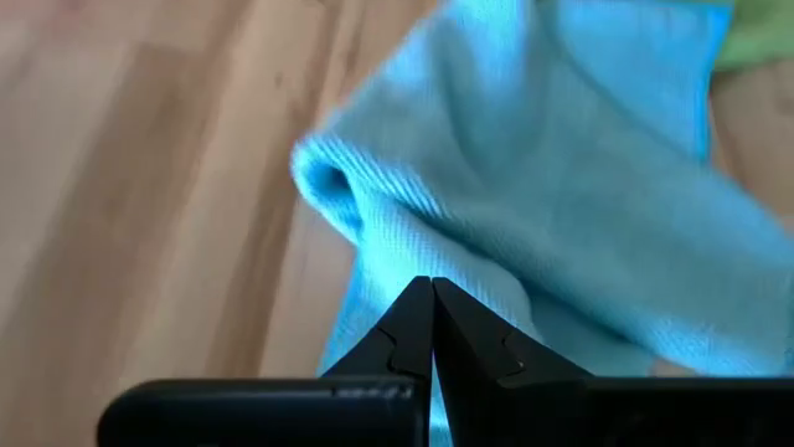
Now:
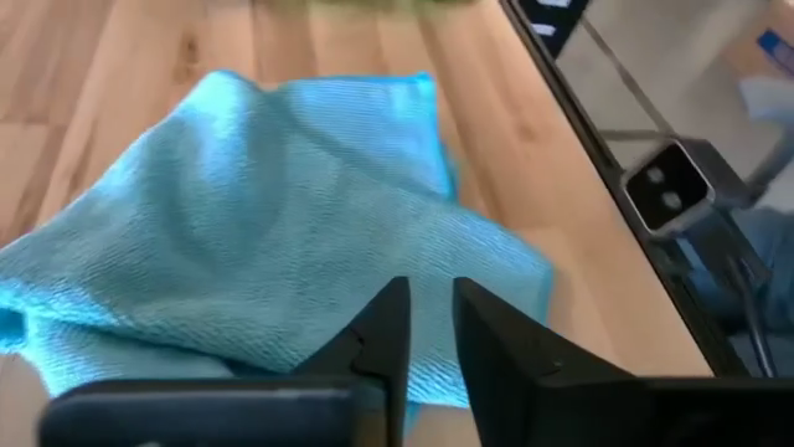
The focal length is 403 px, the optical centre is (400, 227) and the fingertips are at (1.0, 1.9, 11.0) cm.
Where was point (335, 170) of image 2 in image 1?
[593, 106]
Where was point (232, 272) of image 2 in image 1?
[507, 187]
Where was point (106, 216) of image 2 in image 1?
[404, 106]
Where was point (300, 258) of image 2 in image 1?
[562, 188]
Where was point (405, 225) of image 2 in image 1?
[657, 177]
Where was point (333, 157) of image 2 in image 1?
[590, 91]
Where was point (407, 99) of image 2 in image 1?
[688, 36]
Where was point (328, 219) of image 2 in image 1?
[586, 153]
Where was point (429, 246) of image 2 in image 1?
[681, 205]
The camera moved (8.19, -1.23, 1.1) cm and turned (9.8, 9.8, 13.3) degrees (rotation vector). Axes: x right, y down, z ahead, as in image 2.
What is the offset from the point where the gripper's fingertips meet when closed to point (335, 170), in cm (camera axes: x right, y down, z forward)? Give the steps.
Match in image 1: (593, 106)
Lens distortion: small
With the camera's turn undone = (593, 106) rotated by (-9.8, -9.8, -13.3) degrees = (487, 153)
Shift in x = 487 − 335 = 152 px
Pixels from centre = 487 − 400 = 87 px
Depth = (focal length × move right − pixels from centre × move ahead) ÷ shift = (403 × 8.19 − 87 × 1.1) ÷ 152 = (3300.57 − 95.7) ÷ 152 = 3204.87 ÷ 152 = 21.1 cm
Right of the camera = (x − centre x) × depth ÷ focal length = (335 − 400) × 21.1 ÷ 403 = -3.4 cm
Down from the camera = (y − centre y) × depth ÷ focal length = (170 − 227) × 21.1 ÷ 403 = -3.0 cm
Offset = (right, down, depth) − fingertips = (-3.4, -3.0, 21.1) − (1.0, 1.9, 11.0) = (-4.4, -4.9, 10.1) cm
Between the fingers? no
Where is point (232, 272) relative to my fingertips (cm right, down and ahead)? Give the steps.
Match in image 1: (507, 187)
Lens distortion: small
With the camera's turn undone = (507, 187) rotated by (-9.8, -9.8, -13.3) degrees = (432, 241)
Shift in x = 432 − 232 = 200 px
Pixels from centre = 432 − 400 = 32 px
Depth = (focal length × move right − pixels from centre × move ahead) ÷ shift = (403 × 8.19 − 32 × 1.1) ÷ 200 = (3300.57 − 35.2) ÷ 200 = 3265.37 ÷ 200 = 16.3 cm
Right of the camera = (x − centre x) × depth ÷ focal length = (232 − 400) × 16.3 ÷ 403 = -6.8 cm
Down from the camera = (y − centre y) × depth ÷ focal length = (272 − 227) × 16.3 ÷ 403 = 1.8 cm
Offset = (right, down, depth) − fingertips = (-6.8, 1.8, 16.3) − (1.0, 1.9, 11.0) = (-7.8, -0.1, 5.3) cm
Between the fingers? no
